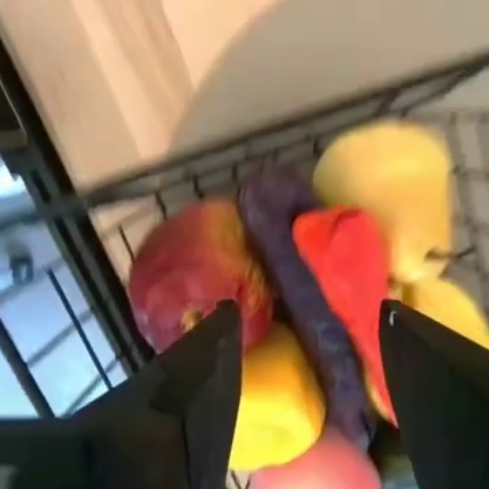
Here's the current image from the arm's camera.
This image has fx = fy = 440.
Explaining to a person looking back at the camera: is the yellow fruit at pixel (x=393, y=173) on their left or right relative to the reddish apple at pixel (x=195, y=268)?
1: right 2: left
2: left
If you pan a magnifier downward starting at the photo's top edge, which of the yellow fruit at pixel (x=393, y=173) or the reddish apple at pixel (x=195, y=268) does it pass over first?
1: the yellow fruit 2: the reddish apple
1: the yellow fruit
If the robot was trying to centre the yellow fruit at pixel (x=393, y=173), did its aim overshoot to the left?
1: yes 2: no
1: yes
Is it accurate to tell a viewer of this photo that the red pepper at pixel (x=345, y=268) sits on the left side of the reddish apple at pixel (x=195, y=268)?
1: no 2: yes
1: no
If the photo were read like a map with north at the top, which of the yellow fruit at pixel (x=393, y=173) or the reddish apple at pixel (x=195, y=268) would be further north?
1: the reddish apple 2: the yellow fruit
2: the yellow fruit
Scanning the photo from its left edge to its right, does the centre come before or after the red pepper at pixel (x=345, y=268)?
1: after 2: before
2: before
